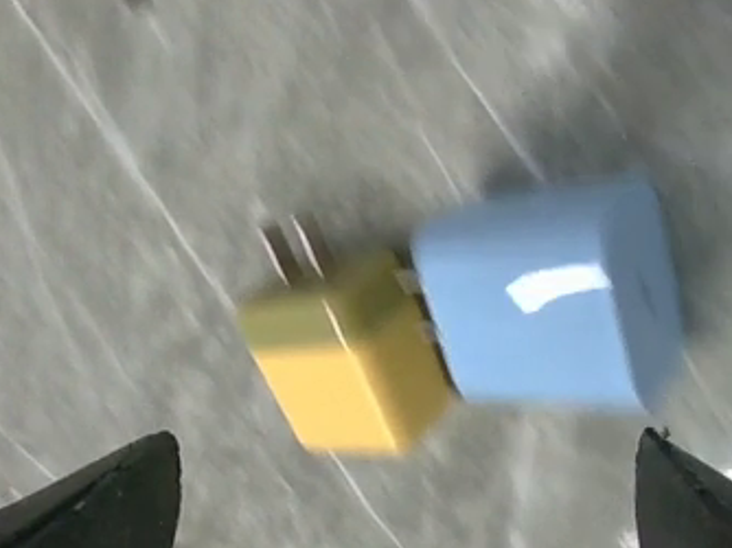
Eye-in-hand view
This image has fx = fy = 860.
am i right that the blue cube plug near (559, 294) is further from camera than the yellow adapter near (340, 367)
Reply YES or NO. NO
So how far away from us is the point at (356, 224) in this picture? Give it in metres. 0.218 m
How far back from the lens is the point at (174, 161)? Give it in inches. 9.8 in
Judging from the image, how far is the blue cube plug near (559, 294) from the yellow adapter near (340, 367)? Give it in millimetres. 66 mm
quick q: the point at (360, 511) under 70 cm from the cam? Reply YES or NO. YES
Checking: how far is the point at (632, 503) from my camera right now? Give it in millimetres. 202 mm
